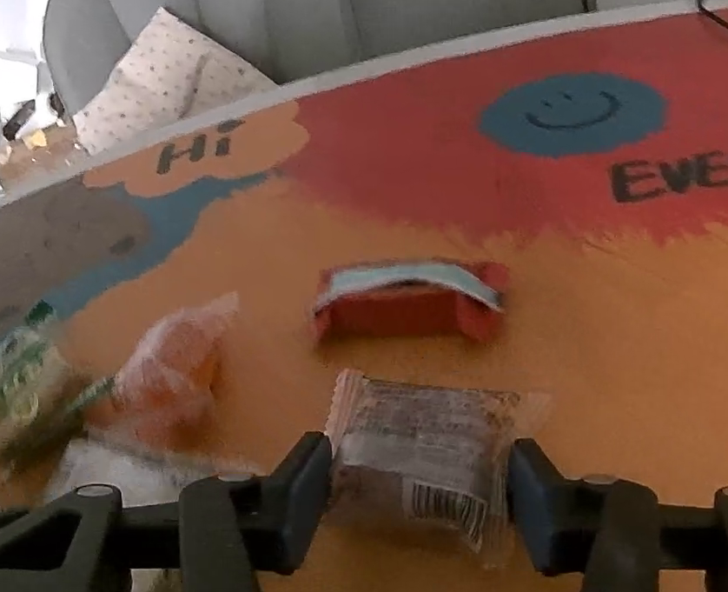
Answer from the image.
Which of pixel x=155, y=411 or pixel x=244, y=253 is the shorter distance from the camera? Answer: Pixel x=155, y=411
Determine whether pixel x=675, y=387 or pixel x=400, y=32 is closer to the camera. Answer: Pixel x=675, y=387
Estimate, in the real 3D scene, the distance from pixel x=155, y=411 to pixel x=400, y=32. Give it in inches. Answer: 70.4 inches
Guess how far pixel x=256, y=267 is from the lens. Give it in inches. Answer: 10.7 inches
